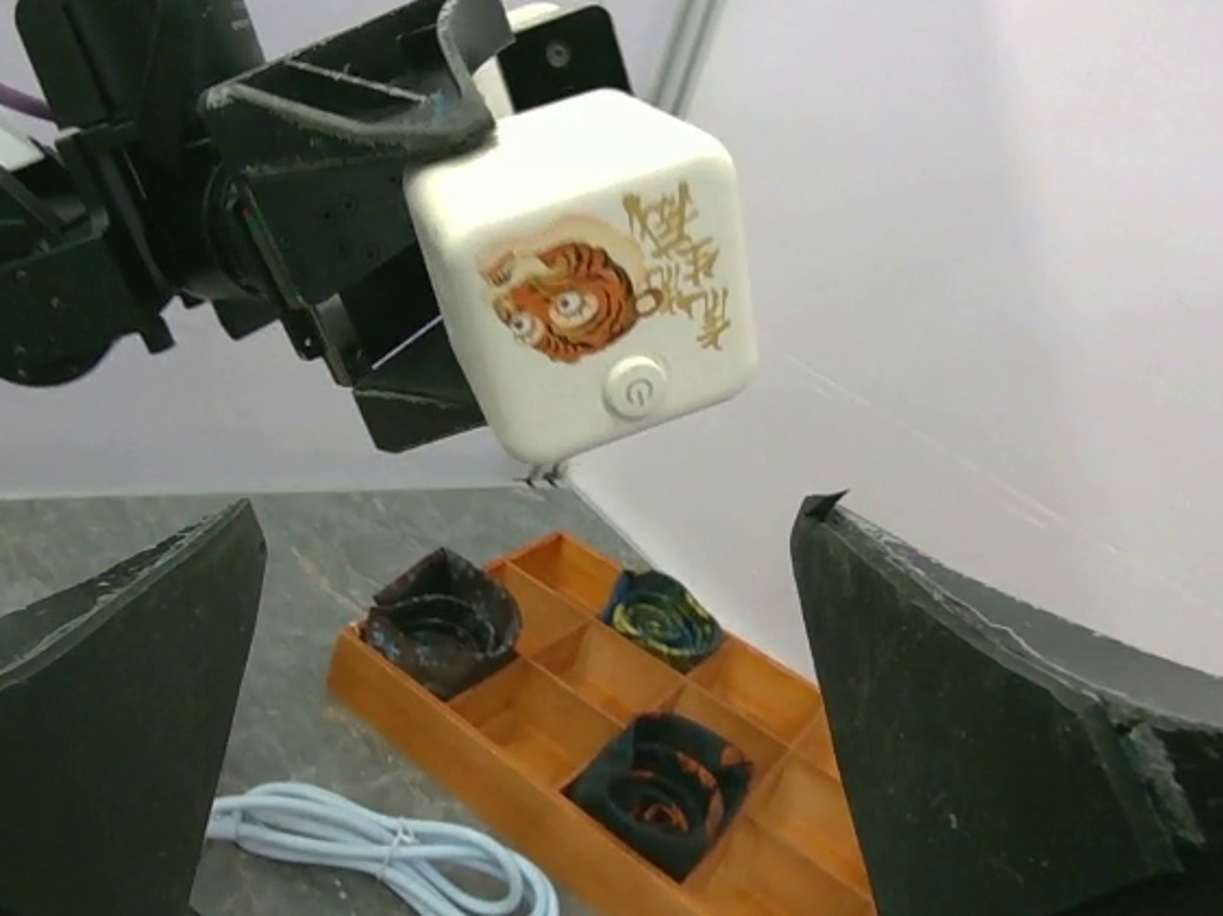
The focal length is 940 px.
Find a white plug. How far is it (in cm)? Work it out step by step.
Location: (584, 242)
Endpoints: (445, 318), (741, 220)
Size in the image = √((741 - 445)² + (318 - 220)²) = 312 px
Actual size ≈ 5.3 cm
Depth = focal length × actual size / size in the image = 940 × 5.3 / 312 = 16.0 cm
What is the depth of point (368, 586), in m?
0.74
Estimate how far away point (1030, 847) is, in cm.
7.9
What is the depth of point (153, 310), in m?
0.32
